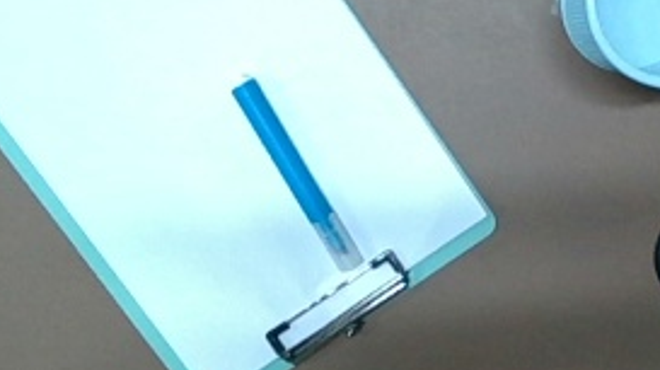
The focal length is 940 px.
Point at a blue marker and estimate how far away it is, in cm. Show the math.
Pixel: (262, 117)
Endpoints: (242, 85), (353, 267)
Span in the image = √((353 - 242)² + (267 - 85)²) = 213 px
Physical span ≈ 12.8 cm
Distance = focal length × physical span / span in the image = 940 × 12.8 / 213 = 56.5 cm
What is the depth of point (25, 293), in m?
0.58
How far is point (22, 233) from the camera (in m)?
0.58
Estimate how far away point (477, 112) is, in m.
0.56
